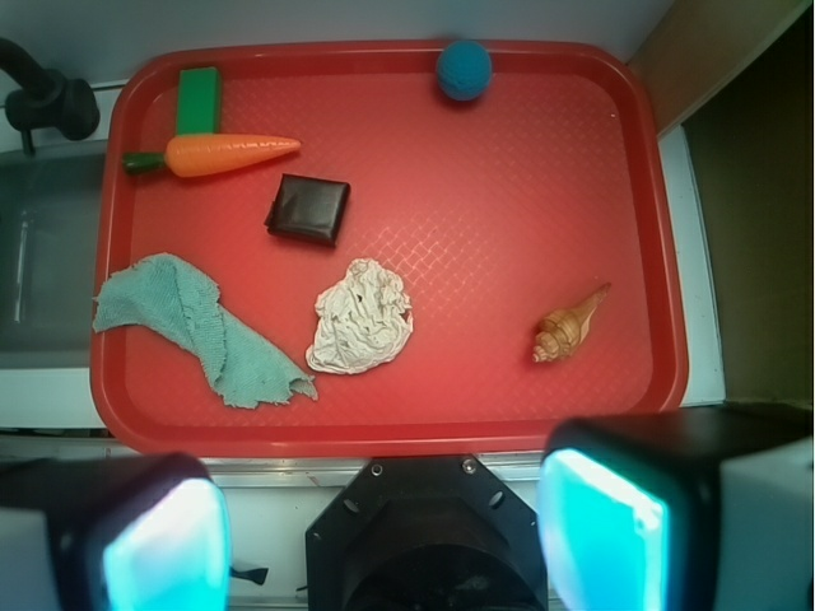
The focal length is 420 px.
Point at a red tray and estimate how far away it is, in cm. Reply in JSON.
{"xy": [510, 420], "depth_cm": 28.5}
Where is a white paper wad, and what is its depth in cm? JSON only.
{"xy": [362, 316], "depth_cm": 26.9}
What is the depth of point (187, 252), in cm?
29.7
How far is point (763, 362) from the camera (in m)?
0.26
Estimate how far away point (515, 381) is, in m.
0.29
